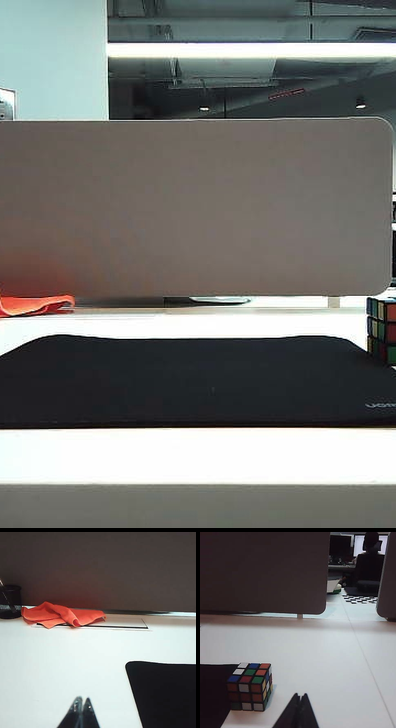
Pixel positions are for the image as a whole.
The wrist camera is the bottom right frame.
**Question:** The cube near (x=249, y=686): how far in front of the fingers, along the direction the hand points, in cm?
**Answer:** Around 14.0 cm forward.

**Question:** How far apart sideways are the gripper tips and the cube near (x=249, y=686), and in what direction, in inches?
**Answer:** 4.1 in to the left.

